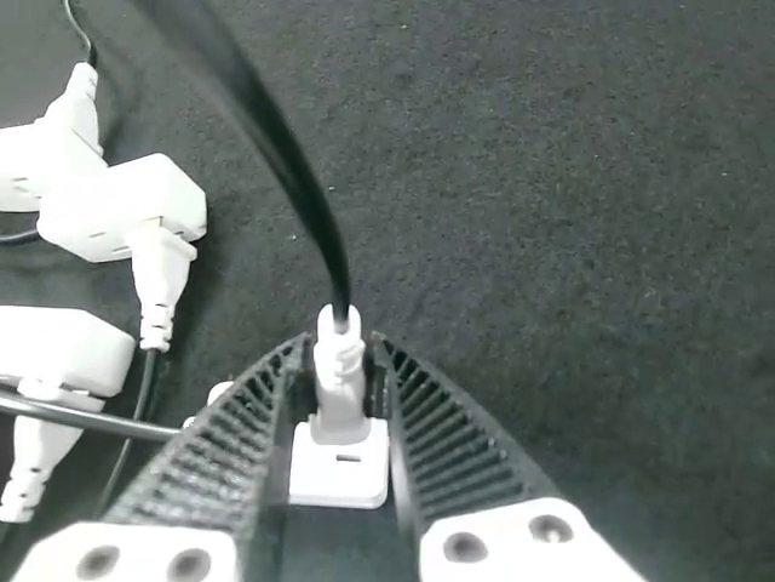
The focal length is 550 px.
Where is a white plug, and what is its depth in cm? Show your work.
Position in the image: (342, 380)
Opposite edges: (315, 374), (363, 374)
Apparent size = 363 - 315 = 48 px
Real size ~ 1.1 cm
Depth = focal length * real size / apparent size = 550 * 1.1 / 48 = 12.6 cm
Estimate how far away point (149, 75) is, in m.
0.25
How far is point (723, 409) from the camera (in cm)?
14.4
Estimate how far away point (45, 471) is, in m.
0.16
